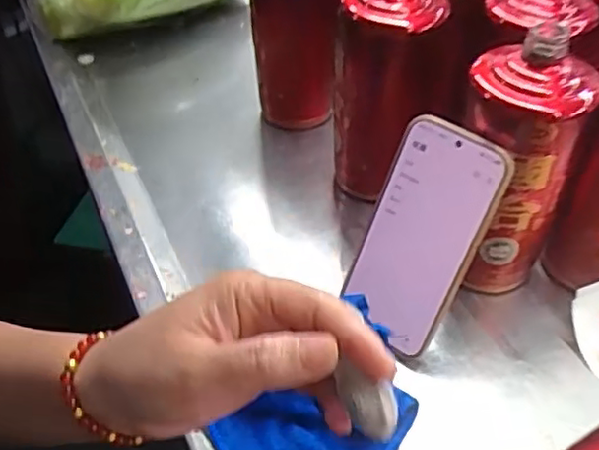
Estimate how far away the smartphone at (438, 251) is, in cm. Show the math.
Opposite edges: (490, 142), (393, 349)
Actual span across the line of sight ≈ 15.8 cm
Apparent span = sqrt((490 - 393)^2 + (349 - 142)^2) = 229 px
Focal length ≈ 640 px
Depth = focal length * actual span / apparent span = 640 * 15.8 / 229 = 44.2 cm
